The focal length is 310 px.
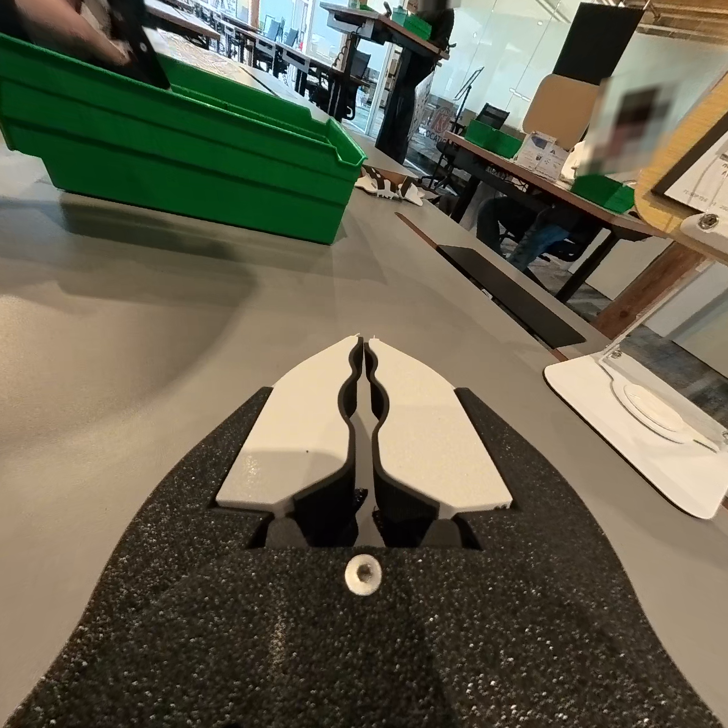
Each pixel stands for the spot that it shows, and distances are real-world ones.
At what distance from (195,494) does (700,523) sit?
1.197 ft

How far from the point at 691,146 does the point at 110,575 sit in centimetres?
45.7

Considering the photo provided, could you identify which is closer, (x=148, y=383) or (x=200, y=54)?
(x=148, y=383)

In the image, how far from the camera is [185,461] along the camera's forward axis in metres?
0.071

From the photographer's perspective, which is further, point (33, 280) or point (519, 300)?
point (519, 300)

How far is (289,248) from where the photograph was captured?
0.346m

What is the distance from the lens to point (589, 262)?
1674mm

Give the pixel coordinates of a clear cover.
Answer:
(649,425)

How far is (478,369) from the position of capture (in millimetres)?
295

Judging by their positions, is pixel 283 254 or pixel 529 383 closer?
pixel 529 383

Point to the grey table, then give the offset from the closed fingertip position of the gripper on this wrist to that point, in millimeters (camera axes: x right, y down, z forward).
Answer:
(196, 374), offset (-105, 17, 49)

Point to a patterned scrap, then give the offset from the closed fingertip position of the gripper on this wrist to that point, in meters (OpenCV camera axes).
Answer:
(390, 189), offset (0.054, -0.340, 0.471)

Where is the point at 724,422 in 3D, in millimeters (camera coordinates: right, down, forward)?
(2332, 376, 1974)

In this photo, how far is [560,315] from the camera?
474 millimetres

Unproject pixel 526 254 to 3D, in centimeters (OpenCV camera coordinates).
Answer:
(100.9, -67.9, 190.2)

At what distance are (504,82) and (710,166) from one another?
199.32 inches

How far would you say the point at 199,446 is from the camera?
7.5 centimetres

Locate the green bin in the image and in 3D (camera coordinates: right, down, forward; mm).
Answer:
(189,173), at (-165, -180, 290)

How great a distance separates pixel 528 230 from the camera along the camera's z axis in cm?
187.7

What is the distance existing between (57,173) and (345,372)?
356 millimetres

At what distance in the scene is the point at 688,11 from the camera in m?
3.044

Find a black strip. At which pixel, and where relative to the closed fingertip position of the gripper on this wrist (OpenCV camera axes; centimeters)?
[512,291], offset (23.3, -10.3, 33.6)
